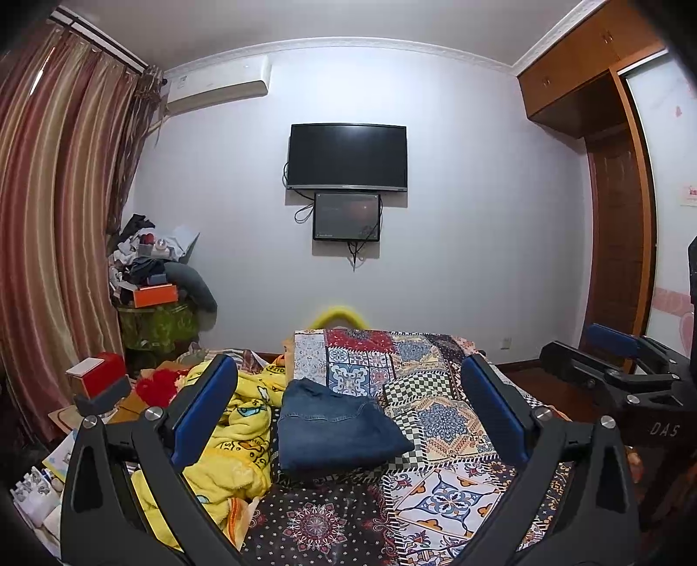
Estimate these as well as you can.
the cluttered corner table at (153,279) camera depth: 116 cm
camera depth of the smaller screen at (346,217): 151 cm
the dark television at (347,158) camera range: 146 cm
